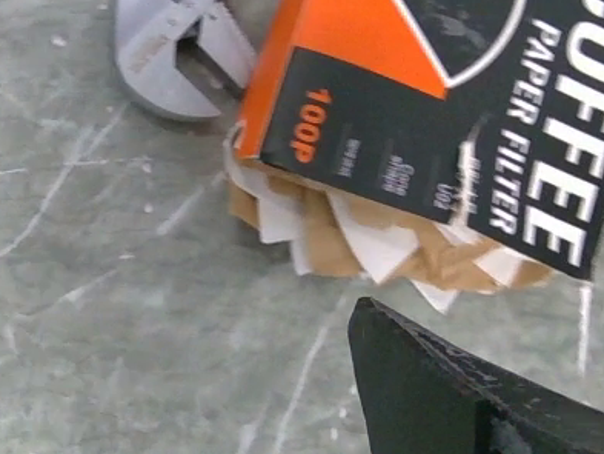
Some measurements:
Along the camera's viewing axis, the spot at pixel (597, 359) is 32.0 cm out.
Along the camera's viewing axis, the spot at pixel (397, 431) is 12.1 cm out.
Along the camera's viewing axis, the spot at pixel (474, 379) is 10.1 cm out.
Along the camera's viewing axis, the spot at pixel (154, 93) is 24.7 cm out.
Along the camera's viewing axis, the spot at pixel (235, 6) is 27.4 cm out.
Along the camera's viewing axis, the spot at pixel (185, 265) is 26.2 cm out.
